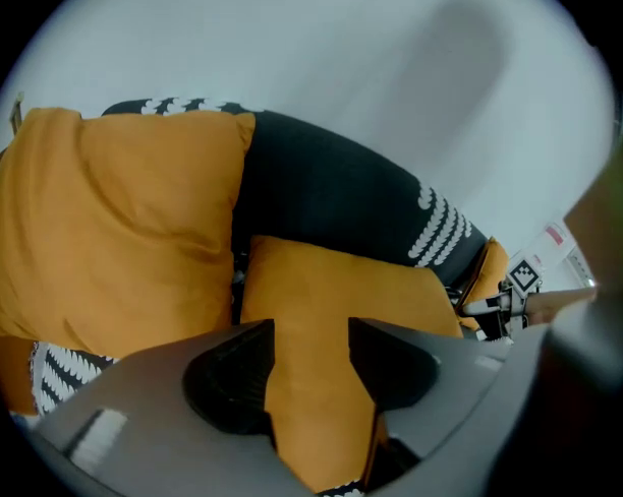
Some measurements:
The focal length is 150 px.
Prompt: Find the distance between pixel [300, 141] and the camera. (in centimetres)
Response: ~22.2 cm

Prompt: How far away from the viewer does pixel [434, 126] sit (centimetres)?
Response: ~21.8 cm

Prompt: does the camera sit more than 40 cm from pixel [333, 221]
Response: no

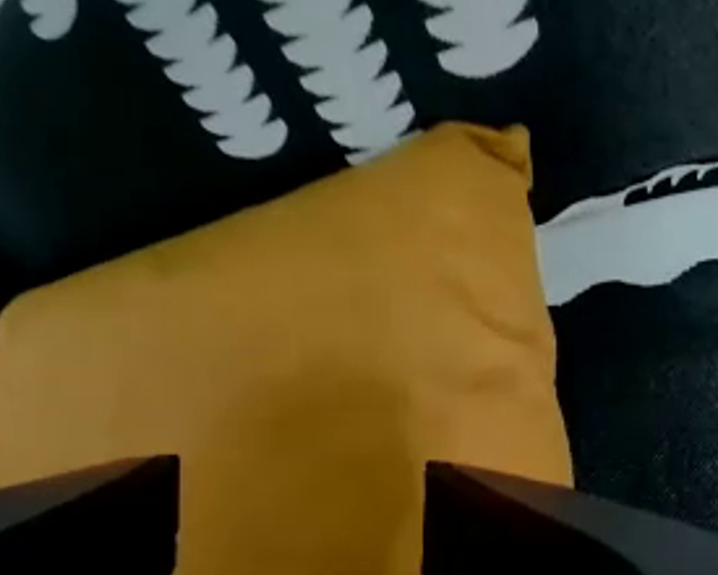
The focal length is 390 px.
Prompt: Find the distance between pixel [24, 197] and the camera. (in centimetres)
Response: ~26.8 cm

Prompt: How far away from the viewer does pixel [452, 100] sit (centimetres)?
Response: ~18.9 cm

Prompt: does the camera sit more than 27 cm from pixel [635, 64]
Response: no

